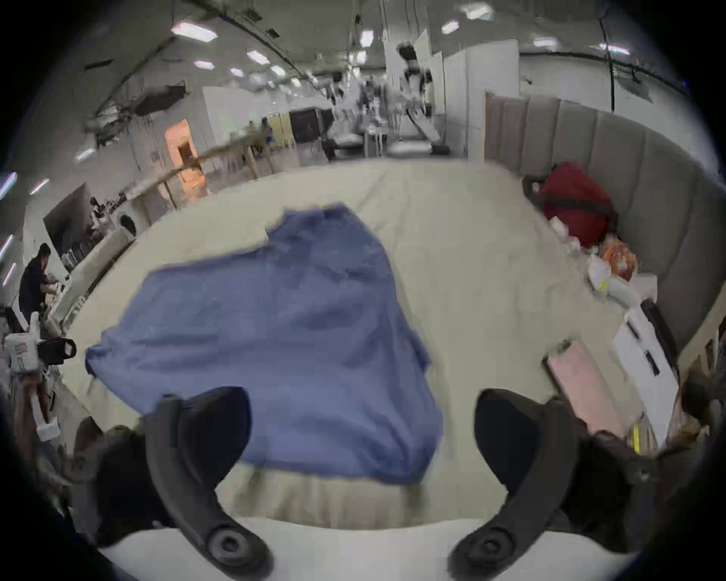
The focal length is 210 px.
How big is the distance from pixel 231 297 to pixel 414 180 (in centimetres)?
59.9

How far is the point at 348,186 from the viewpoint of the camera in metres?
0.612

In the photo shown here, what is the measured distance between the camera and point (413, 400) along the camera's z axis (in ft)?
0.593

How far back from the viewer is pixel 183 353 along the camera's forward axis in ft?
0.761

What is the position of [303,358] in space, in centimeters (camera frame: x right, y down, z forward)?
(-6.5, 7.4, 22.4)

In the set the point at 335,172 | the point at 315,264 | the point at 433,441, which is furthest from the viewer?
the point at 335,172

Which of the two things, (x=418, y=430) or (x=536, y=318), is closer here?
(x=418, y=430)

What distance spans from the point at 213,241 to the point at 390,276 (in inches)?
18.94

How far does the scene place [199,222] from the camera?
628mm

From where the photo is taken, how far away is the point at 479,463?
5.24 inches

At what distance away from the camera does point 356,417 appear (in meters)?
0.175

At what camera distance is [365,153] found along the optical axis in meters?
3.168

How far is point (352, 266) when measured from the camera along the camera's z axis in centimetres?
31.0

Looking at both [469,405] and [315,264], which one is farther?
[315,264]

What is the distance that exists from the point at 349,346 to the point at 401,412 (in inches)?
3.45

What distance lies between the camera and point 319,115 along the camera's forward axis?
19.371 feet

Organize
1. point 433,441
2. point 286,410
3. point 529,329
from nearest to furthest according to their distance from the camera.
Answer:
point 433,441
point 286,410
point 529,329

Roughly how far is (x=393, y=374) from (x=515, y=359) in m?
0.142

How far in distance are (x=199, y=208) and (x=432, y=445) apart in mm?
1206

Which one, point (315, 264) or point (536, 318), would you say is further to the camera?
point (315, 264)

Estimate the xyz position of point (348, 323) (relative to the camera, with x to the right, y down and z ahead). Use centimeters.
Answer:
(-1.7, 3.9, 24.7)

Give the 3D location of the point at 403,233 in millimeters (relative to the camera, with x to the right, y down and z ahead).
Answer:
(75, -106, 382)

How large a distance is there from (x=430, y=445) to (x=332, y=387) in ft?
0.357
